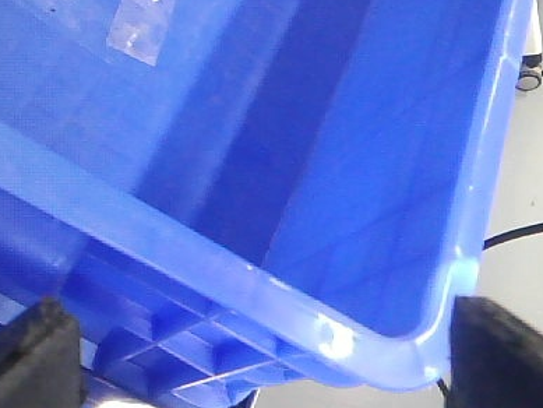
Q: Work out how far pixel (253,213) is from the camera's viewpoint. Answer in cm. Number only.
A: 39.2
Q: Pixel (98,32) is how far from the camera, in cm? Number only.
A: 39.3
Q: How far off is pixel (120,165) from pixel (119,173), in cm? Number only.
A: 0.5
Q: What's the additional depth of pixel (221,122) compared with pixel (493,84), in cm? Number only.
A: 14.1
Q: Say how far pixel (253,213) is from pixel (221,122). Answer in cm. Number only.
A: 5.9
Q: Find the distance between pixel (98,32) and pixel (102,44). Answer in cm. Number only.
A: 0.7
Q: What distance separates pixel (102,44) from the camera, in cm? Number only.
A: 39.1
